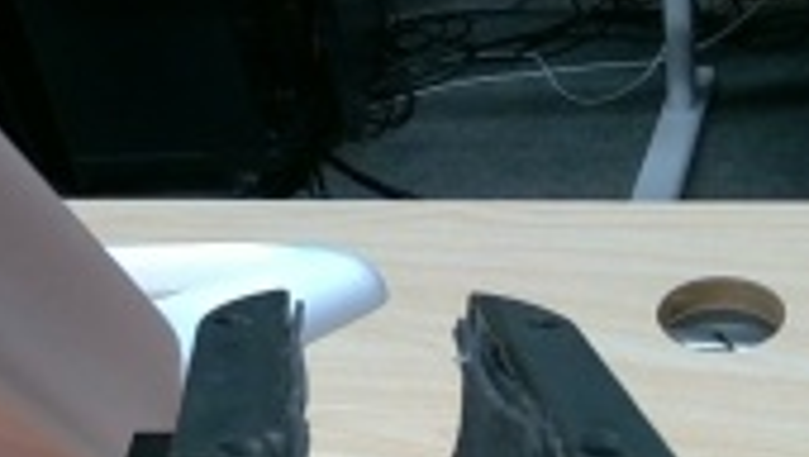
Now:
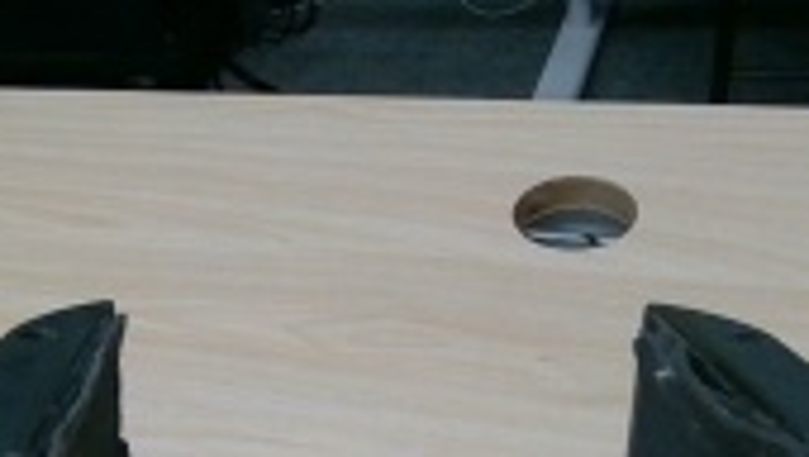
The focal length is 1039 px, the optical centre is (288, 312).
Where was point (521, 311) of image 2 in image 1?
[674, 414]
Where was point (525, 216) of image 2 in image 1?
[669, 317]
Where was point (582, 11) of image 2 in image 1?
[683, 96]
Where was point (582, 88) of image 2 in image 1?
[687, 172]
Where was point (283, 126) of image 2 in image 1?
[417, 231]
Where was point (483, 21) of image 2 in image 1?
[580, 108]
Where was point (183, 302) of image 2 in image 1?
[334, 406]
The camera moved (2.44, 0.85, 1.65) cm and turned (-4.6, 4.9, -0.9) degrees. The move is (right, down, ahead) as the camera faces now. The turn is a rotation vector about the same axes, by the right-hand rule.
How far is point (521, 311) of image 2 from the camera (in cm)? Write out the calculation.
Match in image 1: (674, 414)
Lens distortion: small
Without the rotation = (674, 414) rotated by (4.6, -4.9, 0.9) degrees = (573, 334)
Disparity in x = 573 − 521 = 52 px
Pixels from centre = 573 − 288 = 285 px
Depth = (focal length × move right − pixels from centre × move ahead) / disparity = (1039 × 2.44 − 285 × 1.65) / 52 = (2535.16 − 470.25) / 52 = 2064.91 / 52 = 39.7 cm
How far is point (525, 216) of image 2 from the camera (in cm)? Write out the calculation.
Match in image 1: (669, 317)
Lens distortion: small
Without the rotation = (669, 317) rotated by (4.6, -4.9, 0.9) degrees = (572, 240)
Disparity in x = 572 − 525 = 47 px
Pixels from centre = 572 − 288 = 284 px
Depth = (focal length × move right − pixels from centre × move ahead) / disparity = (1039 × 2.44 − 284 × 1.65) / 47 = (2535.16 − 468.6) / 47 = 2066.56 / 47 = 44.0 cm
